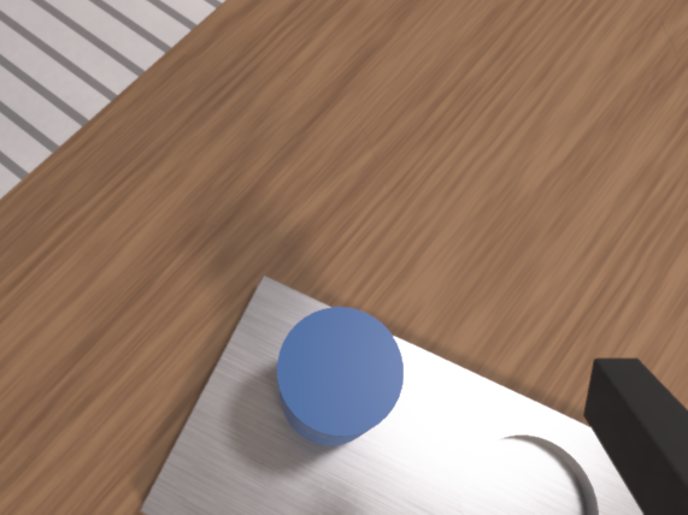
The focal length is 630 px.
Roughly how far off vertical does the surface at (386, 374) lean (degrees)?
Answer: 90 deg
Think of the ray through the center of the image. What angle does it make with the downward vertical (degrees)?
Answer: 20 deg
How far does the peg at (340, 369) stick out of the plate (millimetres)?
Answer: 48mm
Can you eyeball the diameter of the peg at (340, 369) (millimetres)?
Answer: 33mm
